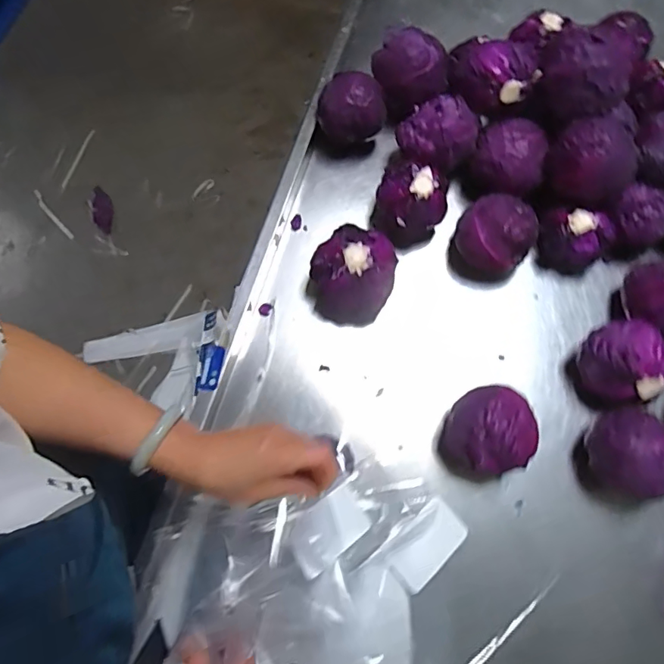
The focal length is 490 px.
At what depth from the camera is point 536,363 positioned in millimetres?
714

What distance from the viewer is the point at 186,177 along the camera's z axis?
5.699ft

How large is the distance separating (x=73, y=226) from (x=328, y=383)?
1388 mm

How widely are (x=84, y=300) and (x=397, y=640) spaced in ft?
4.57

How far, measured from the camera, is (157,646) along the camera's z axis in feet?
1.61

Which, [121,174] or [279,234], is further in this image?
[121,174]

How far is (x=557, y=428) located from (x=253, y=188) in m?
1.30

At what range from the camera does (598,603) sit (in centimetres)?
62.7

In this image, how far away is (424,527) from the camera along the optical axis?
646 mm

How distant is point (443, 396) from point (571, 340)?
21.6 cm

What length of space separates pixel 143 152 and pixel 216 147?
265mm

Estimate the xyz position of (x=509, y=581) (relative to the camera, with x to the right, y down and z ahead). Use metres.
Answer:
(0.218, 0.301, 0.634)

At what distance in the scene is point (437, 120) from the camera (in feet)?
2.23

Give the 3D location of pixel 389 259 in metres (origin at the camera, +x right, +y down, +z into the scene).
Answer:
(0.078, -0.100, 0.657)

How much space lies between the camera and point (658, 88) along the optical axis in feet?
2.39

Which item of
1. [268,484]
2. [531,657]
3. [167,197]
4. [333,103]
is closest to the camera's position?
[268,484]

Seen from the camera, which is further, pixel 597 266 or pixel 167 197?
pixel 167 197

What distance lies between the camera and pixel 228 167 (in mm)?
1701

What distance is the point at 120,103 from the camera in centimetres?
183.1

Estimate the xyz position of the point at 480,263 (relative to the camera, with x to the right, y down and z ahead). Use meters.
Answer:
(0.211, -0.099, 0.686)

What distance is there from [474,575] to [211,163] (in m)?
1.55

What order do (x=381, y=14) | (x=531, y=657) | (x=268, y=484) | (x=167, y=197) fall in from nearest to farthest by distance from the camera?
(x=268, y=484) < (x=531, y=657) < (x=381, y=14) < (x=167, y=197)
